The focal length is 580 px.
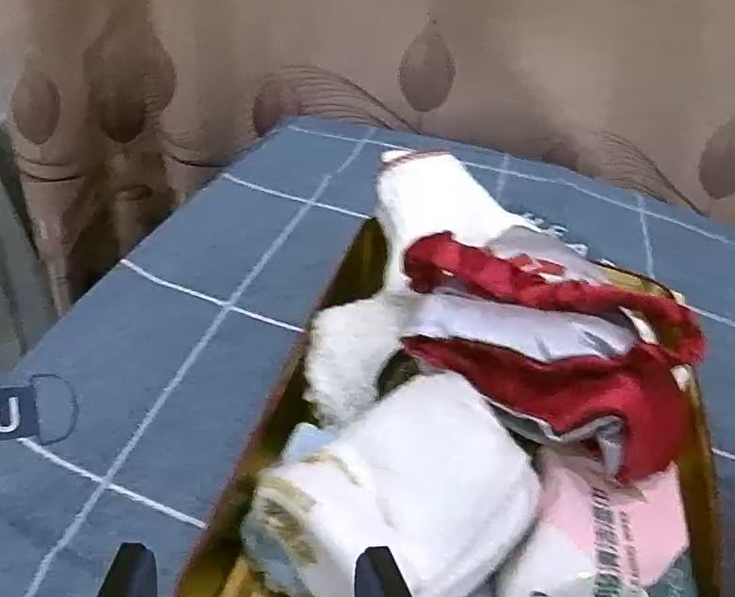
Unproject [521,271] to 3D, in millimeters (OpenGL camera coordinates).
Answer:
(57, 11, -209)

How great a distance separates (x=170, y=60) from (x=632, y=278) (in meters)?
0.42

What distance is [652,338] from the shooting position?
17.7 centimetres

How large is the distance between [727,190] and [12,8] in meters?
0.67

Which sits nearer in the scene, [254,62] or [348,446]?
[348,446]

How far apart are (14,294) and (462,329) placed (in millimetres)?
689

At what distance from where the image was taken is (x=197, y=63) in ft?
1.64

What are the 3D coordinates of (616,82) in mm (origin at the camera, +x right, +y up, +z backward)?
(220, 191, -442)

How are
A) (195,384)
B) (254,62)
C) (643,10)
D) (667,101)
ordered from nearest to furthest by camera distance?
(195,384) < (643,10) < (667,101) < (254,62)

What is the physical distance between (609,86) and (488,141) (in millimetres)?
127

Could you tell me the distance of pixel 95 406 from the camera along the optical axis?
25.3 centimetres

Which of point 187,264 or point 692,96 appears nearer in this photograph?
point 187,264

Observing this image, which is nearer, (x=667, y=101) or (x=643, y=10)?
(x=643, y=10)

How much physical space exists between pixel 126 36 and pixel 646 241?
0.55 metres

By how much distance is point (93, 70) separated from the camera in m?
0.55

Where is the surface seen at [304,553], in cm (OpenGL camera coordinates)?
(-1.7, -7.3, -15.4)

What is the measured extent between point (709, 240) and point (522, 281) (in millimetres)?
339

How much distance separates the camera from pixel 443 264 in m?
0.21

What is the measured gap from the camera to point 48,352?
10.51 inches

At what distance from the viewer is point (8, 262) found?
2.090 feet

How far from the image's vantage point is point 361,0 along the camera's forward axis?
1.538ft

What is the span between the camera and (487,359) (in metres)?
0.18

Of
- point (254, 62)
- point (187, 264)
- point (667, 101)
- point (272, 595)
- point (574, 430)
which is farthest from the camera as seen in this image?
point (254, 62)
